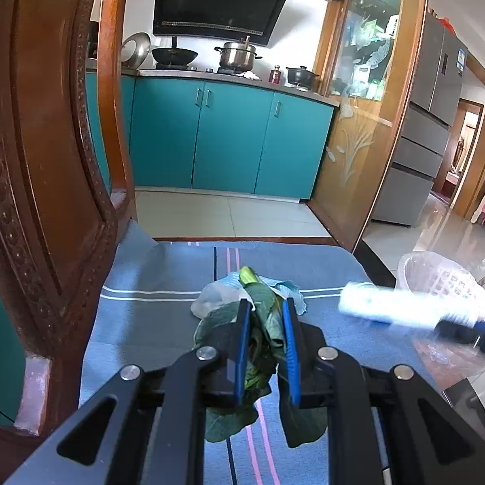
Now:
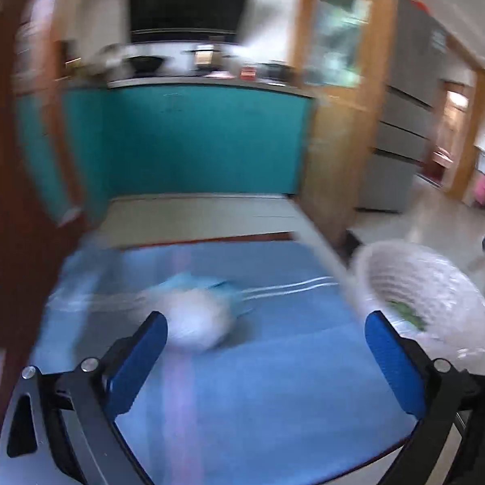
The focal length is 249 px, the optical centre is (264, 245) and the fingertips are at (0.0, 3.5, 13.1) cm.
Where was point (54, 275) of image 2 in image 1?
[111, 260]
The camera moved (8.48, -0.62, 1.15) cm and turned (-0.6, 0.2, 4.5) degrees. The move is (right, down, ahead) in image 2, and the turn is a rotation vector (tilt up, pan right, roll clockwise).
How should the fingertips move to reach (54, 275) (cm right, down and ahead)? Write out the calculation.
In image 1: (111, 260)
Lens distortion: too large to triangulate
Depth ≈ 21.7 cm
Right of the camera ≈ -25.1 cm
Down from the camera ≈ 3.6 cm
From the fingertips = (right, down, depth) - fingertips = (-25.1, 3.6, 21.7) - (0.0, 3.5, 13.1) = (-25.1, 0.1, 8.6) cm
Between the fingers? no
